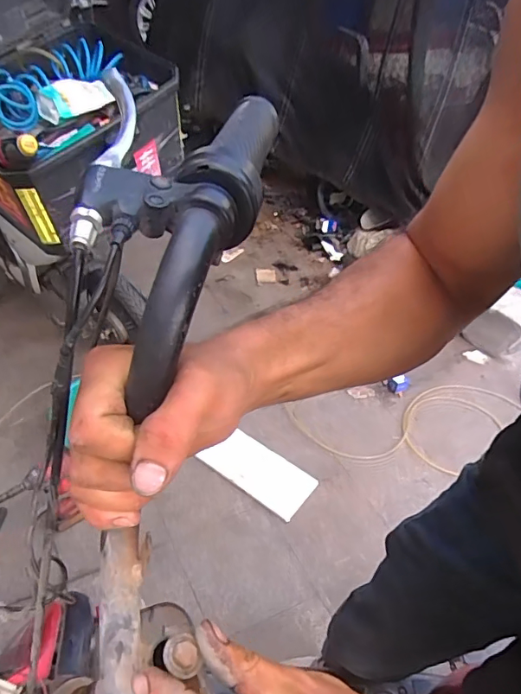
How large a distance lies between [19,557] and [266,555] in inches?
26.39

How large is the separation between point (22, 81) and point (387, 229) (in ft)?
6.280

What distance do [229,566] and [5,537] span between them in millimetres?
606

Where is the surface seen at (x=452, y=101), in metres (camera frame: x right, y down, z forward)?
(0.806, -1.022, 2.319)

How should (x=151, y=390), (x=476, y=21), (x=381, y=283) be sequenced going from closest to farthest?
(x=151, y=390)
(x=381, y=283)
(x=476, y=21)

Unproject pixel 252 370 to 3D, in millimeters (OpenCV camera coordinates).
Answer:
(-7, 17, 291)

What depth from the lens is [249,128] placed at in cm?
31.7

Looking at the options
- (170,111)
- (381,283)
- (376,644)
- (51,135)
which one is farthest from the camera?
(170,111)

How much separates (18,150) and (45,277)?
37.40 inches

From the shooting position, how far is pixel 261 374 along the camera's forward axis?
30.0cm

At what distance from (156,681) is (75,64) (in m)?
1.257

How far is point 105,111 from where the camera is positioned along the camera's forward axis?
1070mm

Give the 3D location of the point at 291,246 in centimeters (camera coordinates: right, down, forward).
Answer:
(14.1, -48.4, 260.9)

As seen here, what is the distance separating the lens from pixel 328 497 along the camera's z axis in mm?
1463

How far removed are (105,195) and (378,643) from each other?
0.674m

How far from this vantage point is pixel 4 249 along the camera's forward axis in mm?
1786

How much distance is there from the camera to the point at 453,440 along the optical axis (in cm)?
171.3

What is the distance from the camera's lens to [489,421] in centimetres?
177.5

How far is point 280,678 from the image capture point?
0.771 ft

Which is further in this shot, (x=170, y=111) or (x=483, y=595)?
(x=170, y=111)

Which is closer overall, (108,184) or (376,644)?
(108,184)

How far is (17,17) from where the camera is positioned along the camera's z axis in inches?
45.40

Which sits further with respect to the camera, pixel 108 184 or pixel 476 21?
pixel 476 21
